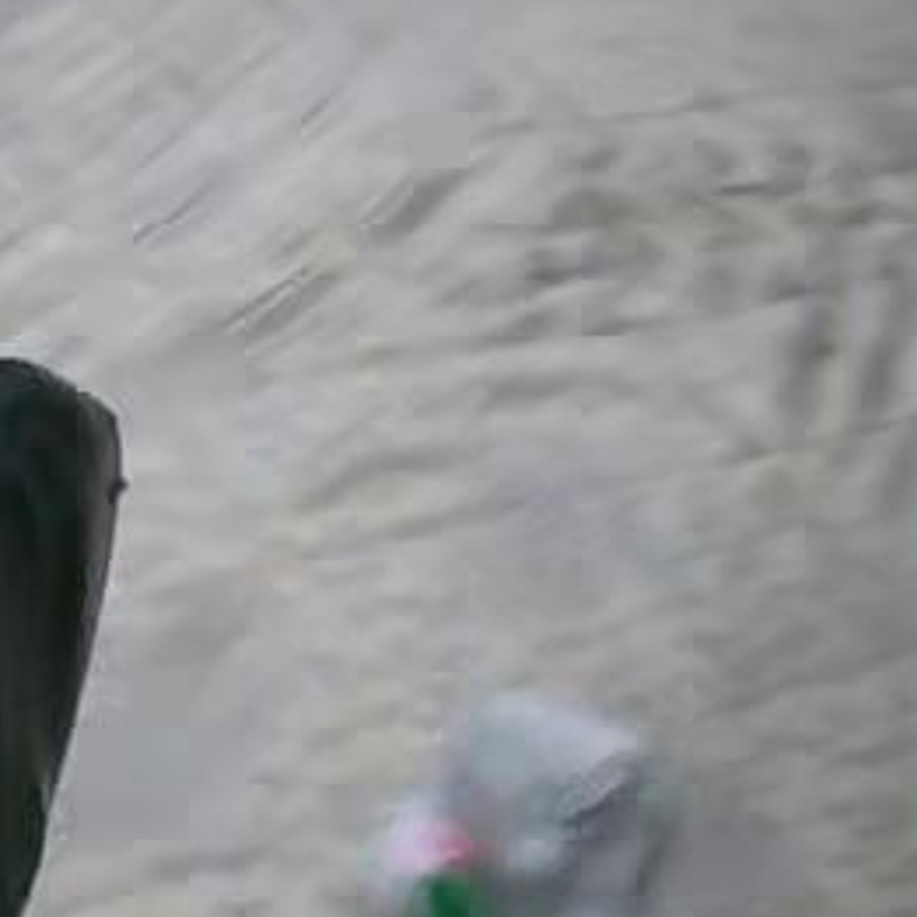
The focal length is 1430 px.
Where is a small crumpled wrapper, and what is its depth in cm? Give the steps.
Location: (519, 866)
Opposite edges: (387, 845), (650, 881)
Apparent size = sqrt((650 - 387)^2 + (881 - 845)^2) = 265 px
Actual size: about 6.6 cm
Distance from the camera = focal length * actual size / apparent size = 1430 * 6.6 / 265 = 35.6 cm
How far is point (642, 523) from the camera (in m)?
0.471
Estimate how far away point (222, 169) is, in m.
0.676
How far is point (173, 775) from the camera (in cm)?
37.2
